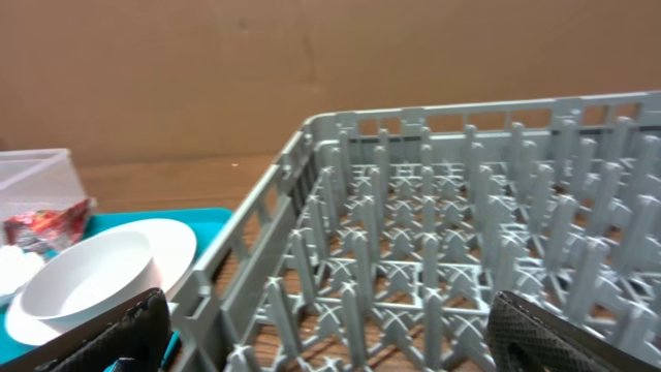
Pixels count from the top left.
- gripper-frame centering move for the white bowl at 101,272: left 10.3 in, down 7.0 in
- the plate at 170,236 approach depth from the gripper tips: 11.2 in
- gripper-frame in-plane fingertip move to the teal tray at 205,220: left 6.8 in, down 6.6 in
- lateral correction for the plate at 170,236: left 7.9 in
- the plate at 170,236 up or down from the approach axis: down
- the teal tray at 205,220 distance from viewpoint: 18.4 in
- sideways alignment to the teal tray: left 6.8 in
